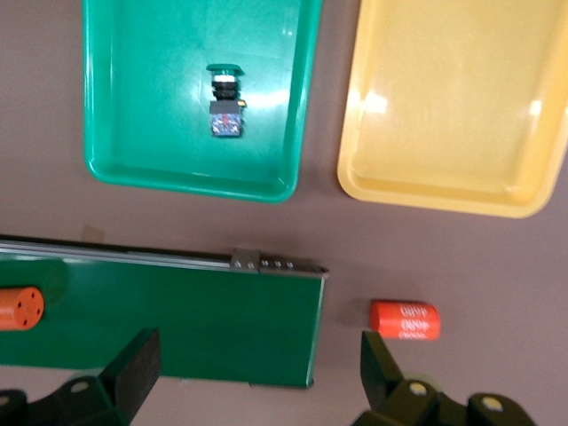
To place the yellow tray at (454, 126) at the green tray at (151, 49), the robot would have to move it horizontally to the left in the image.
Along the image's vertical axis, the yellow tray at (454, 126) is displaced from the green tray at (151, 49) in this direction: down.
